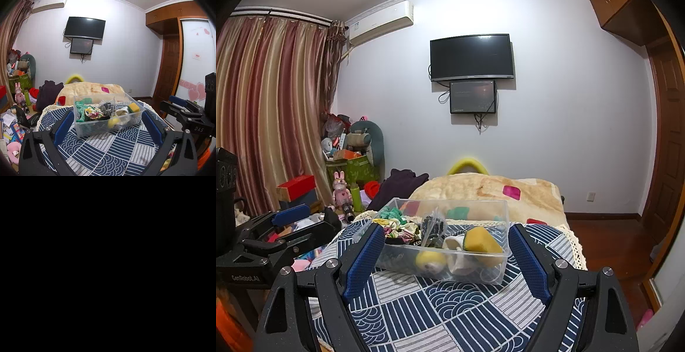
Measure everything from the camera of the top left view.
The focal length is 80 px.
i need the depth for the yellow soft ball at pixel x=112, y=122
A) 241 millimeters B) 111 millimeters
A
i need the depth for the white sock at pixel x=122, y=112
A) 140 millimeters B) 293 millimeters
B
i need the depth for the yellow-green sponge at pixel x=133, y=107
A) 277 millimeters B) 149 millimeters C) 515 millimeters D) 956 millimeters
A
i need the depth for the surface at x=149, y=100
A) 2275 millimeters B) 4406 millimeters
A
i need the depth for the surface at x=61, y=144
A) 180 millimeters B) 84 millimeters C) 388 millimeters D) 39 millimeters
A
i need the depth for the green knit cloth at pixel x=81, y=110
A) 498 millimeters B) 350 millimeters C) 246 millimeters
C
